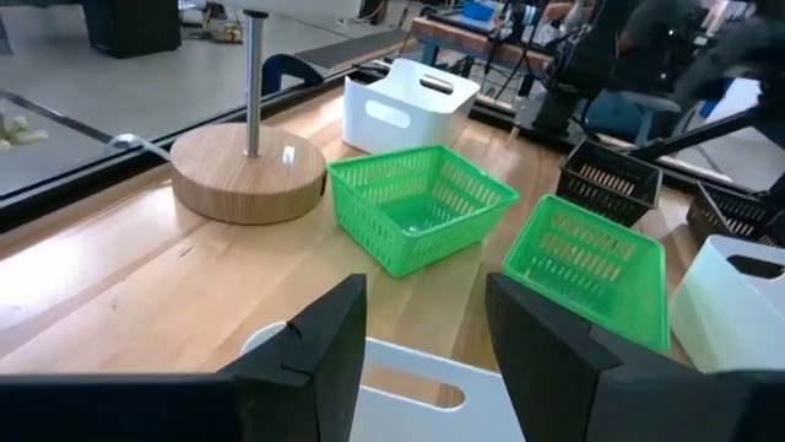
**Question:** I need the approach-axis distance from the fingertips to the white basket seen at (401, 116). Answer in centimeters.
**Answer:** 38.6 cm or so.

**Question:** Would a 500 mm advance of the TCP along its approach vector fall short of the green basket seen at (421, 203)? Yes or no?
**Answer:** No.

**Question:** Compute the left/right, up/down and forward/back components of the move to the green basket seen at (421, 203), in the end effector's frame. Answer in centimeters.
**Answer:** Shift 1.7 cm to the right, 7.3 cm down and 32.5 cm forward.

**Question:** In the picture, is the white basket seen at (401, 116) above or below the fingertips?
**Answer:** The white basket seen at (401, 116) appears above the fingertips in the picture.

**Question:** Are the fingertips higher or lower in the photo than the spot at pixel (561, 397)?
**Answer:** The fingertips are higher in the photo.

